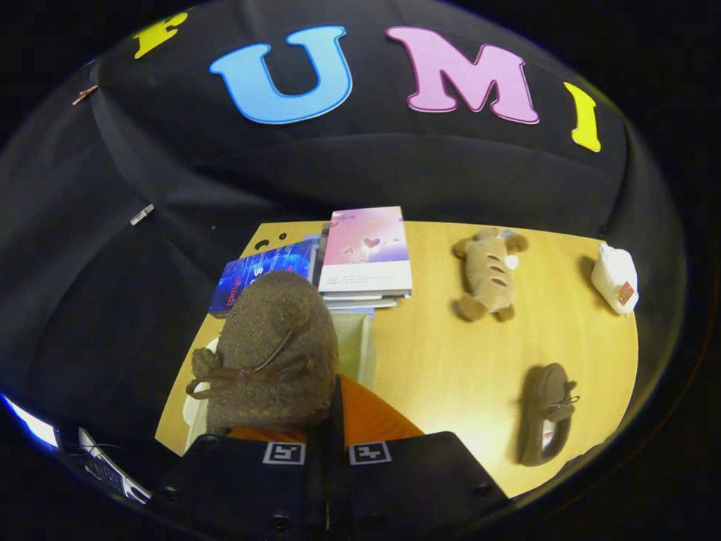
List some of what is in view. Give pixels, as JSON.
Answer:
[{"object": "brown shoe", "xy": [273, 353]}]

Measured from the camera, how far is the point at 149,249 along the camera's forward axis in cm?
63.5

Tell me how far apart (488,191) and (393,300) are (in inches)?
17.90

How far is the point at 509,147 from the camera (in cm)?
45.0

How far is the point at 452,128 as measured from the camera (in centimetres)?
45.4

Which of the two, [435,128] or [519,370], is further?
[435,128]

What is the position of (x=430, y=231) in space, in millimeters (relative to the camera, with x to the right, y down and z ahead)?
(183, -117, 612)

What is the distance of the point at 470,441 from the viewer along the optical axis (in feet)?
0.894

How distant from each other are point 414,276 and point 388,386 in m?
0.265

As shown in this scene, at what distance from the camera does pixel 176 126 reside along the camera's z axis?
1.526 ft

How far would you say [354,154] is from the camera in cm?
56.4

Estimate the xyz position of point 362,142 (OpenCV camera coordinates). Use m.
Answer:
(0.015, -0.361, 0.531)

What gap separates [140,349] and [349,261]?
0.799 m

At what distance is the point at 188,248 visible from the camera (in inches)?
31.18

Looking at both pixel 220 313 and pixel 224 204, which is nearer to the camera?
pixel 220 313

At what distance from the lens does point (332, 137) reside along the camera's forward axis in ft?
1.730

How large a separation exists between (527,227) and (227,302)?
2.849ft

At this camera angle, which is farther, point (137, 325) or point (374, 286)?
point (137, 325)
